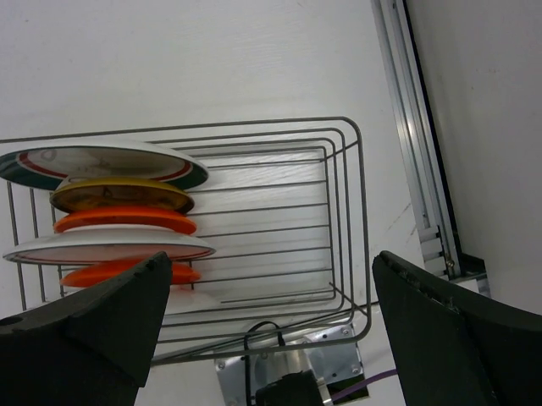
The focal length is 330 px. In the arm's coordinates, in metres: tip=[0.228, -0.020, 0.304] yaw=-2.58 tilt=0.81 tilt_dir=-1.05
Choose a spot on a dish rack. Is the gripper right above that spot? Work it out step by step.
Dish rack: at (281, 207)
Going straight down, the gripper lands at: (261, 215)
Offset right in the image ≈ 0.027 m
Offset up in the image ≈ 0.011 m
Image right, in the arm's axes = (cos(yaw), sin(yaw)) = (cos(-2.58), sin(-2.58)) = (-0.846, -0.533)
Image up, in the arm's axes = (-sin(yaw), cos(yaw)) = (0.533, -0.846)
Move = offset right * image right + offset up * image up = 0.027 * (-0.846, -0.533) + 0.011 * (0.533, -0.846) = (-0.017, -0.024) m
New position = tip + move = (0.228, -0.020) + (-0.017, -0.024) = (0.211, -0.044) m
Distance to move = sqrt((-0.017)^2 + (-0.024)^2) = 0.029 m
Lined up (within 0.02 m)? 0.029 >= 0.02, so no
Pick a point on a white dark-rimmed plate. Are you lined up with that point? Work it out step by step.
White dark-rimmed plate: at (78, 247)
Going straight down, the gripper lands at: (261, 215)
Offset right in the image ≈ -0.151 m
Offset up in the image ≈ -0.013 m
Image right, in the arm's axes = (cos(yaw), sin(yaw)) = (cos(-2.58), sin(-2.58)) = (-0.846, -0.533)
Image up, in the arm's axes = (-sin(yaw), cos(yaw)) = (0.533, -0.846)
Move = offset right * image right + offset up * image up = -0.151 * (-0.846, -0.533) + (-0.013) * (0.533, -0.846) = (0.121, 0.091) m
New position = tip + move = (0.228, -0.020) + (0.121, 0.091) = (0.349, 0.071) m
Distance to move = sqrt(0.121^2 + 0.091^2) = 0.151 m
Lined up (within 0.02 m)? 0.151 >= 0.02, so no
